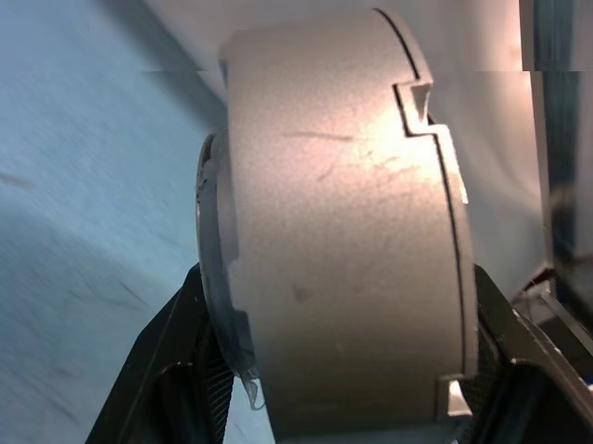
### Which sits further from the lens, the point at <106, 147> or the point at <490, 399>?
the point at <106, 147>

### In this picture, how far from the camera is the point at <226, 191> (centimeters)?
about 6.1 centimetres

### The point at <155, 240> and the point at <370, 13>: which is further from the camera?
the point at <155, 240>

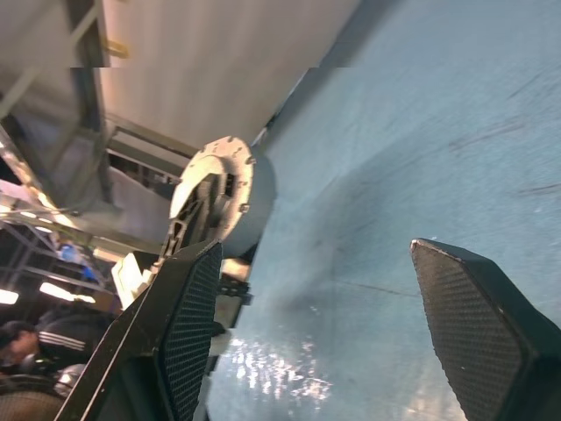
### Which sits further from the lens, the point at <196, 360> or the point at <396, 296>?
the point at <396, 296>

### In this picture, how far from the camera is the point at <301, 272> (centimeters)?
about 33.0 centimetres

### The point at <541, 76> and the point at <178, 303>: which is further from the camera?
the point at <541, 76>

